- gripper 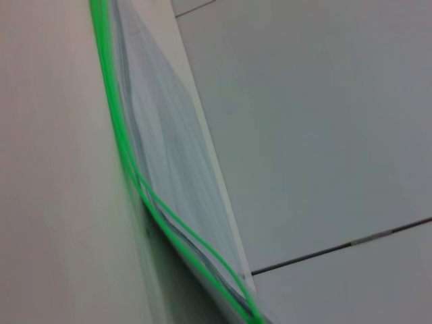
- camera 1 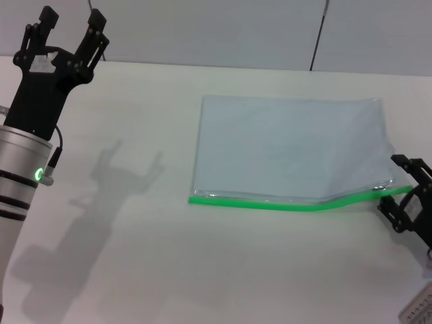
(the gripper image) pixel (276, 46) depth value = 57.3cm
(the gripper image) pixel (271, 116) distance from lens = 54.5cm
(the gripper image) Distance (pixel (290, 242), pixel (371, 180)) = 12.1cm
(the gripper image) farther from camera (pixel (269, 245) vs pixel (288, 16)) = Pixel (288, 16)
